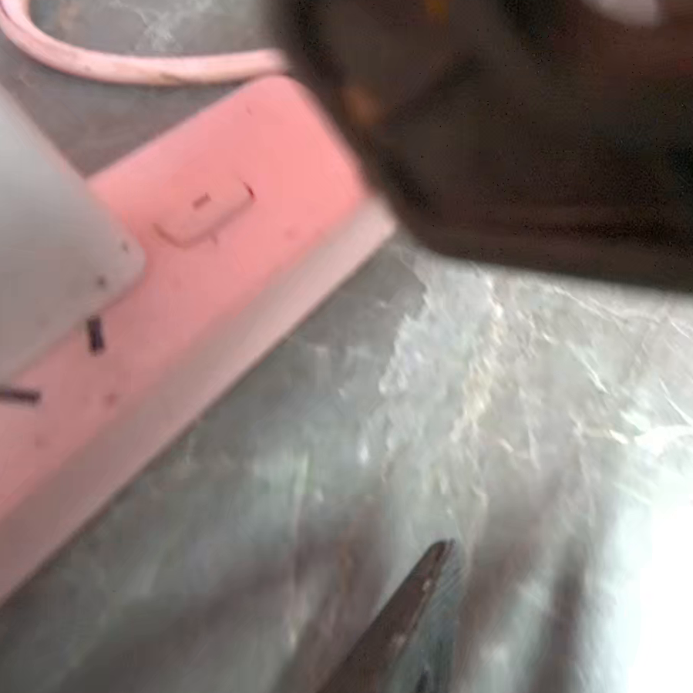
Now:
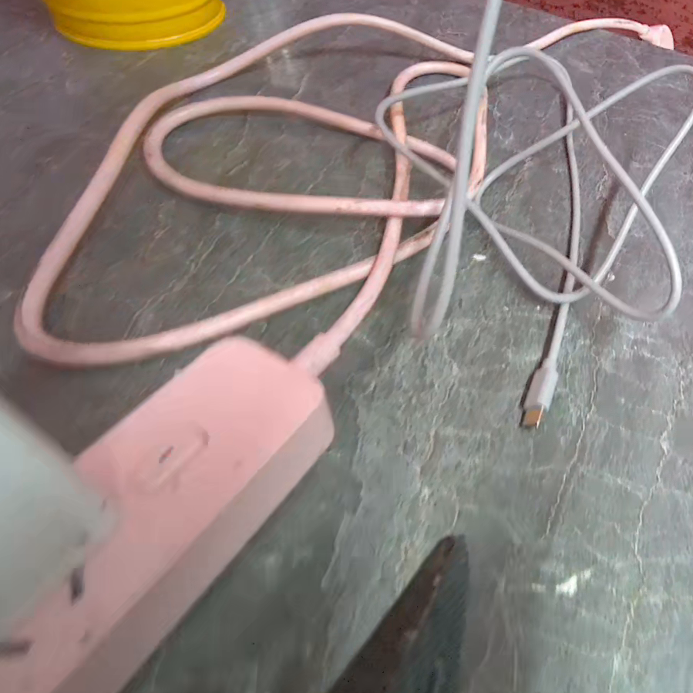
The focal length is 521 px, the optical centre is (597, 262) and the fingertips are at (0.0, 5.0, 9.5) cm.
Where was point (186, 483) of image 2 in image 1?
[227, 242]
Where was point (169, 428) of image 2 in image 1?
[202, 172]
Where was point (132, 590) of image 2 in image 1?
[167, 351]
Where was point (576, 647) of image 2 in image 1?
[656, 501]
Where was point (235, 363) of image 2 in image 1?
[286, 109]
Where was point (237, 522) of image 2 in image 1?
[287, 300]
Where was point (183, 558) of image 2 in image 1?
[229, 323]
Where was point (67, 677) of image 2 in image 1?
[89, 439]
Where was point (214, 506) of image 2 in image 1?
[263, 272]
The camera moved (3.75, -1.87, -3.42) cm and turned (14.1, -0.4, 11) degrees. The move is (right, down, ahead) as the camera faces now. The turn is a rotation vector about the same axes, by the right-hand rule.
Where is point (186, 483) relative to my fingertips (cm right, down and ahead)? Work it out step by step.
Match in image 1: (227, 242)
Lens distortion: small
Corrected for the turn = (227, 242) rotated by (-14.1, 0.4, -11) degrees = (234, 445)
Shift in x = 234 - 186 = 48 px
Pixels from centre = 234 - 597 = -363 px
Depth = (focal length * move right - pixels from centre * move ahead) / shift = (521 * 3.75 - (-363) * (-3.42)) / 48 = (1953.75 - 1241.46) / 48 = 712.29 / 48 = 14.8 cm
Right of the camera: about -11.7 cm
Down from the camera: about 5.9 cm
Offset = (right, down, depth) - fingertips = (-11.7, 5.9, 14.8) - (0.0, 5.0, 9.5) = (-11.7, 0.9, 5.3) cm
If I closed now, would that point be between the fingertips? no
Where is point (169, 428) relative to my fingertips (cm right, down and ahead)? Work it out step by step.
Match in image 1: (202, 172)
Lens distortion: small, but non-square pixels can throw off triangulation
Estimated depth: about 15.5 cm
Right of the camera: about -12.8 cm
Down from the camera: about 4.7 cm
Offset = (right, down, depth) - fingertips = (-12.8, 4.7, 15.5) - (0.0, 5.0, 9.5) = (-12.8, -0.3, 6.0) cm
If I closed now, would that point be between the fingertips? no
